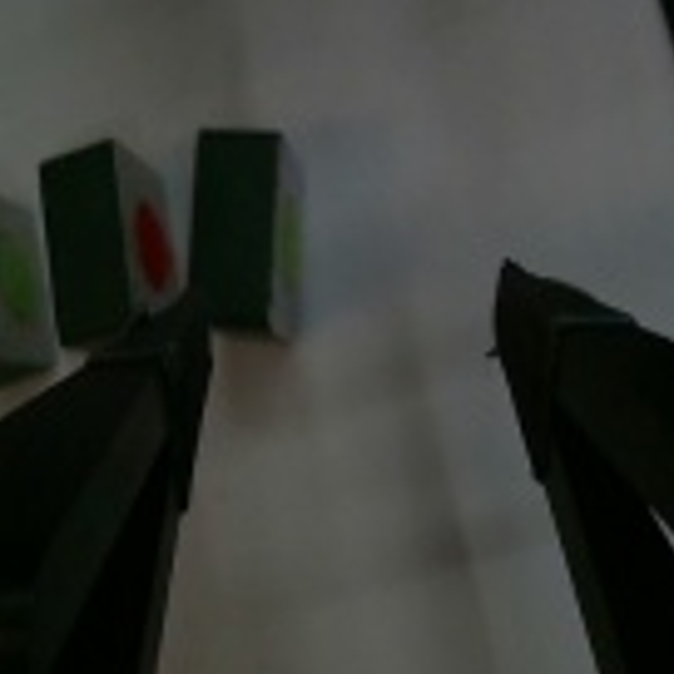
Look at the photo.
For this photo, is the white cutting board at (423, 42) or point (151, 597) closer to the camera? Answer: Point (151, 597)
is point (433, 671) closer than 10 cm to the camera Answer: No
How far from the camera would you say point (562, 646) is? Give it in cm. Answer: 20.3 cm
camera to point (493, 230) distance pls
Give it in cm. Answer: 21.0 cm
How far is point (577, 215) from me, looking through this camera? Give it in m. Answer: 0.207 m
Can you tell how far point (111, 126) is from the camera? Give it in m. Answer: 0.224 m
